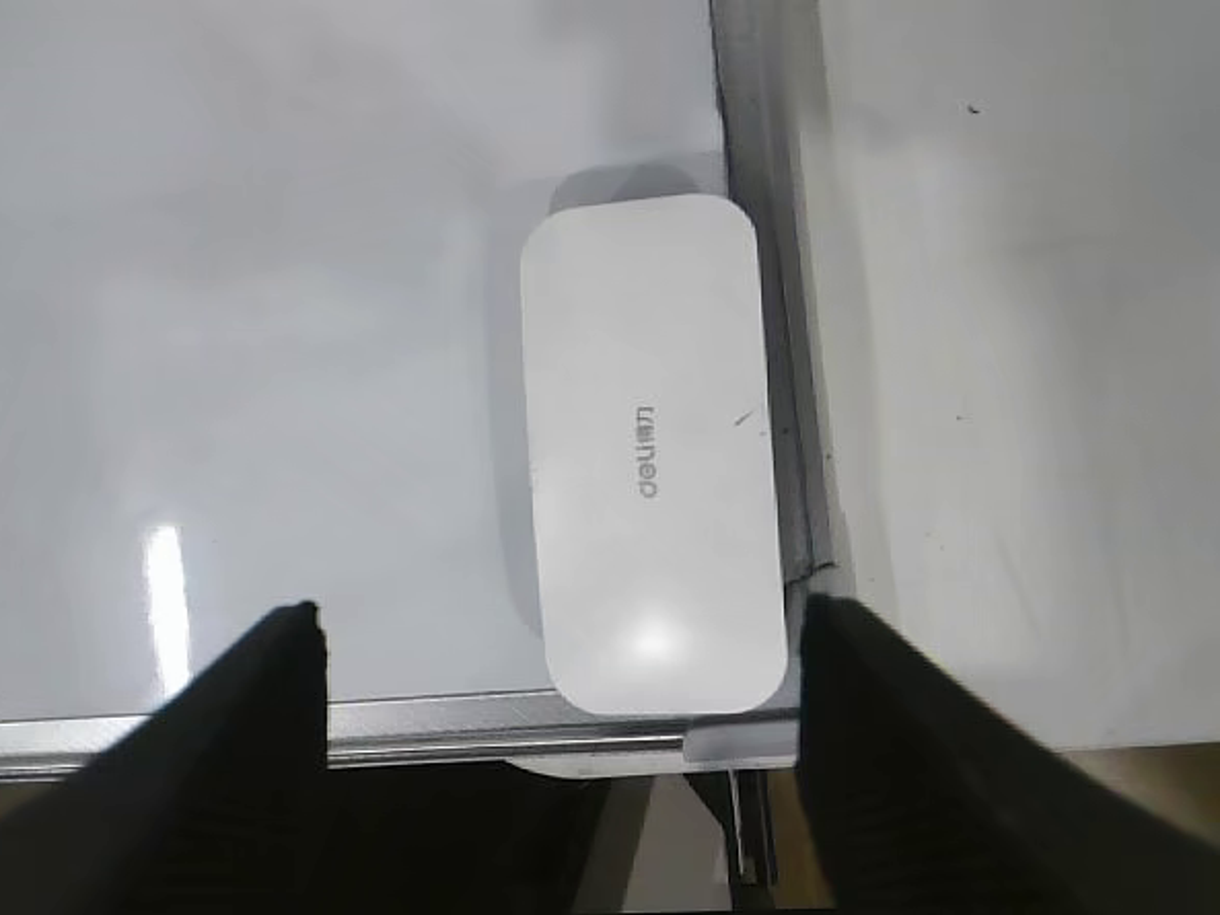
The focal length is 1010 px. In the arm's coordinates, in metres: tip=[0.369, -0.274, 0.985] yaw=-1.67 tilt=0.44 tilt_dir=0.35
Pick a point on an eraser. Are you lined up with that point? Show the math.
Eraser: at (644, 484)
Going straight down, the gripper lands at: (654, 534)
Gap right in the image ≈ -0.003 m
Gap up in the image ≈ 0.014 m
Image right, in the arm's axes = (cos(yaw), sin(yaw)) = (cos(-1.67), sin(-1.67)) = (-0.099, -0.995)
Image up, in the arm's axes = (-sin(yaw), cos(yaw)) = (0.995, -0.099)
Move = gap right × image right + gap up × image up = -0.003 × (-0.099, -0.995) + 0.014 × (0.995, -0.099) = (0.014, 0.002) m
Goal = tip + move = (0.369, -0.274) + (0.014, 0.002) = (0.383, -0.272) m
Length of the move = √(0.014² + 0.002²) = 0.014 m
Lined up (within 0.02 m)? 0.014 < 0.02, so yes
